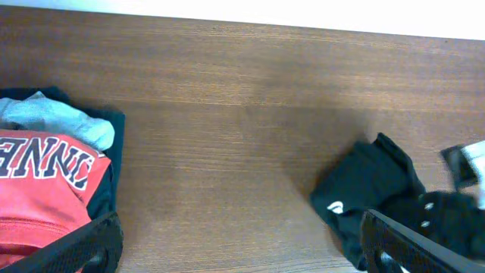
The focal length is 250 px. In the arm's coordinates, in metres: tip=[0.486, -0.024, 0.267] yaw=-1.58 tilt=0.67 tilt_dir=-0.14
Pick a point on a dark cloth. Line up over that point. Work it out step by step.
Dark cloth: pixel (373, 177)
Spot straight below the gripper: (221, 198)
Gap right in the image: about 0.208 m
Gap up in the image: about 0.032 m
Image right, in the arm's axes = (cos(yaw), sin(yaw)) = (cos(-1.58), sin(-1.58)) = (-0.009, -1.000)
Image up, in the arm's axes = (-sin(yaw), cos(yaw)) = (1.000, -0.009)
Move = gap right * image right + gap up * image up = 0.208 * (-0.009, -1.000) + 0.032 * (1.000, -0.009) = (0.030, -0.208) m
New position = tip + move = (0.486, -0.024) + (0.030, -0.208) = (0.516, -0.232) m
Distance to move = sqrt(0.030^2 + (-0.208)^2) = 0.210 m
Lined up already (within 0.02 m)? 0.210 >= 0.02, so no
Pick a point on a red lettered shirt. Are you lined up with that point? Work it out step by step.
Red lettered shirt: pixel (53, 167)
Spot straight below the gripper: (221, 198)
Gap right in the image: about -0.169 m
Gap up in the image: about 0.030 m
Image right, in the arm's axes = (cos(yaw), sin(yaw)) = (cos(-1.58), sin(-1.58)) = (-0.009, -1.000)
Image up, in the arm's axes = (-sin(yaw), cos(yaw)) = (1.000, -0.009)
Move = gap right * image right + gap up * image up = -0.169 * (-0.009, -1.000) + 0.030 * (1.000, -0.009) = (0.032, 0.169) m
New position = tip + move = (0.486, -0.024) + (0.032, 0.169) = (0.518, 0.145) m
Distance to move = sqrt(0.032^2 + 0.169^2) = 0.172 m
Lined up (within 0.02 m)? 0.172 >= 0.02, so no
